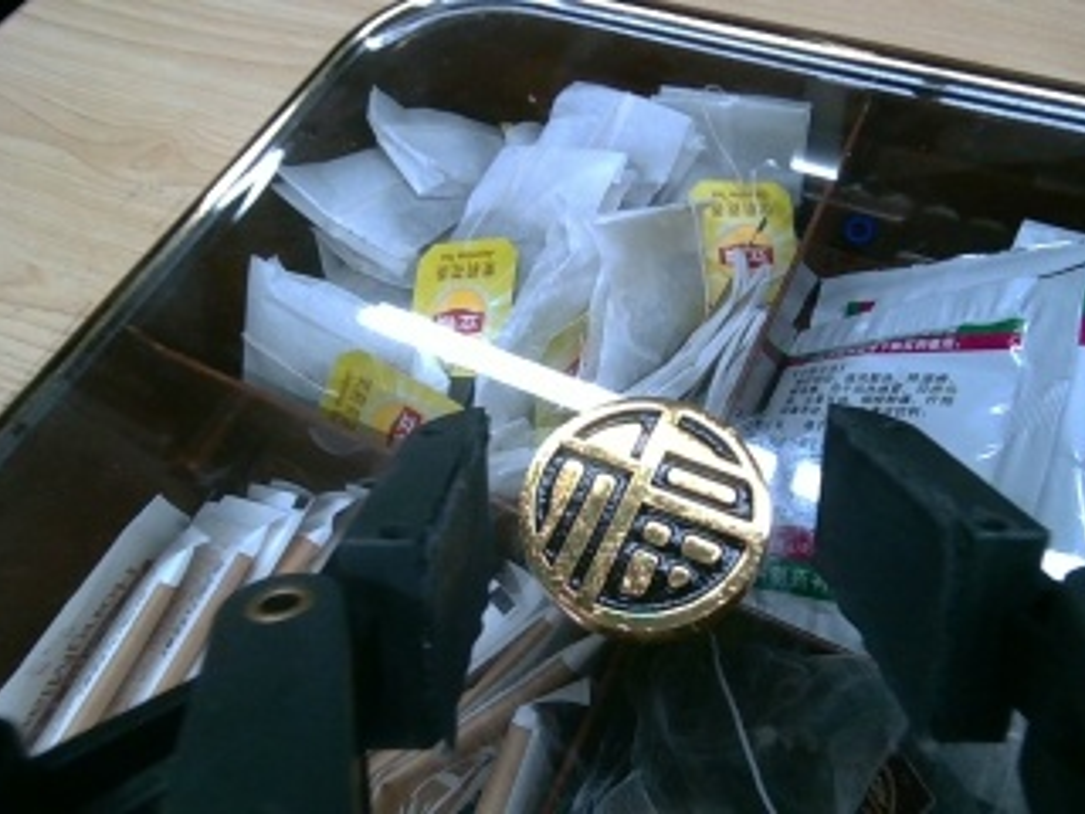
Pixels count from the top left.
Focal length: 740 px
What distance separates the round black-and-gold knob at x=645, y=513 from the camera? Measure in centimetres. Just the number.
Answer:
8.5
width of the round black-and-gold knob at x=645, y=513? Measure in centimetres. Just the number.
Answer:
2.8
